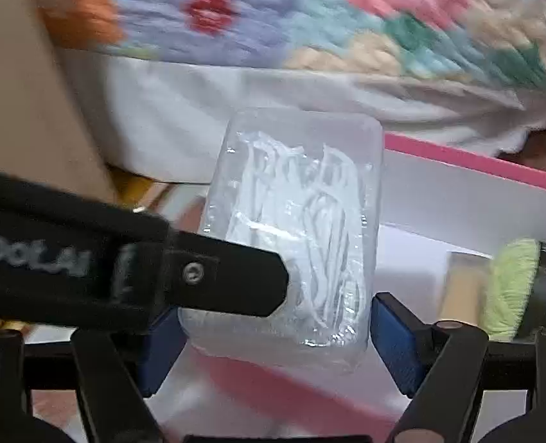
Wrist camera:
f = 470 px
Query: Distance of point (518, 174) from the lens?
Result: ~0.301 m
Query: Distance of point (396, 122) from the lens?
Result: ~0.416 m
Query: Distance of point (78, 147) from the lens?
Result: ~0.430 m
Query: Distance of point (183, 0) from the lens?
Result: ~0.381 m
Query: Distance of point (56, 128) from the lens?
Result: ~0.400 m
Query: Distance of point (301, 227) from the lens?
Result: ~0.135 m
